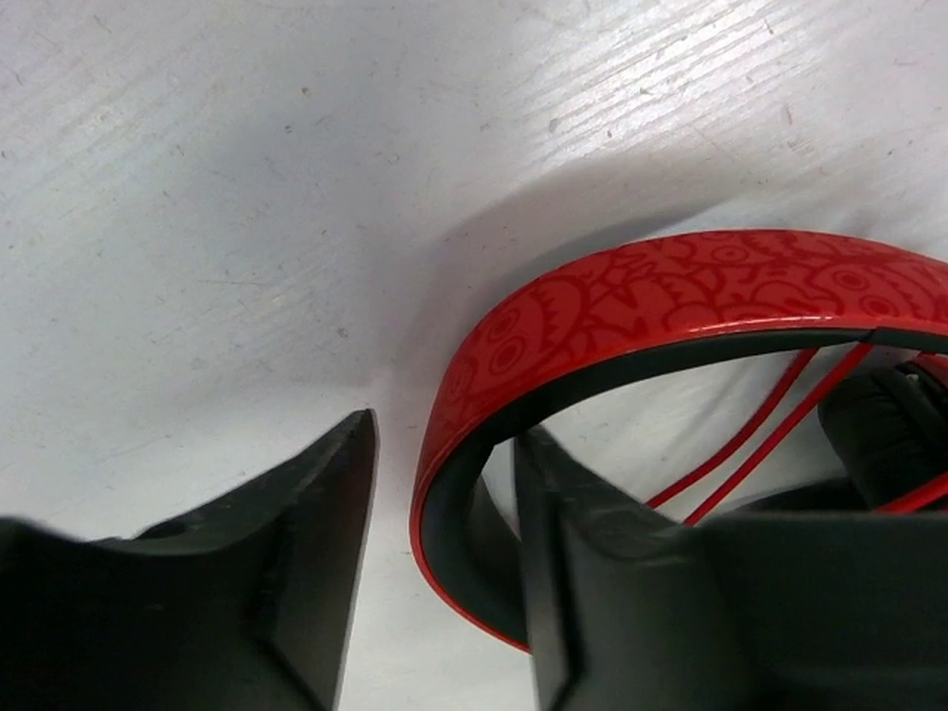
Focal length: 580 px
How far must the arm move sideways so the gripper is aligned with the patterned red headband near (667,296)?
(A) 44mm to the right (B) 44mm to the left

(A)

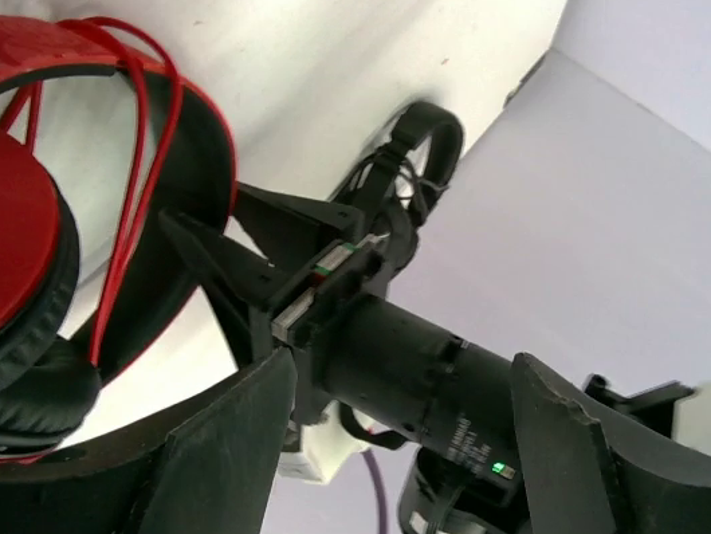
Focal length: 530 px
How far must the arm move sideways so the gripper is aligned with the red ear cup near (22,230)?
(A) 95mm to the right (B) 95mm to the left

(B)

